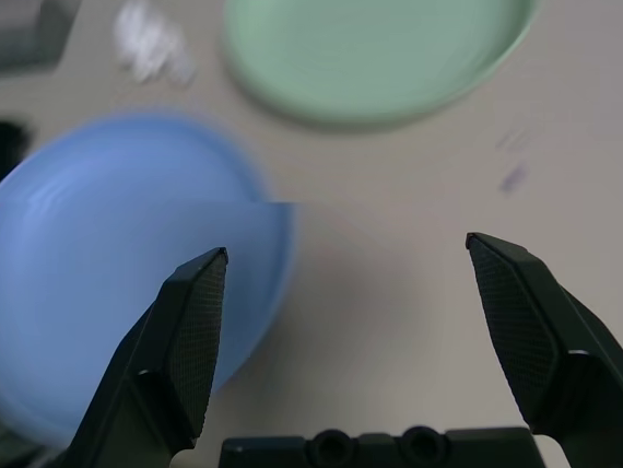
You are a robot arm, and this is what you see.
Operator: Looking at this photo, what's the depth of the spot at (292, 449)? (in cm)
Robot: 6.1 cm
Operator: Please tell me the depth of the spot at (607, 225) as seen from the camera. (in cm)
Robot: 21.2 cm
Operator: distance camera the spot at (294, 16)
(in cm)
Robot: 29.5 cm
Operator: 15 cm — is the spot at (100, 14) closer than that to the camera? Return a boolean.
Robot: false
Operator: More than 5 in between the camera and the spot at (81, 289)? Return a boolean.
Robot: true
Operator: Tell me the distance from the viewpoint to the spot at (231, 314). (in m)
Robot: 0.230 m
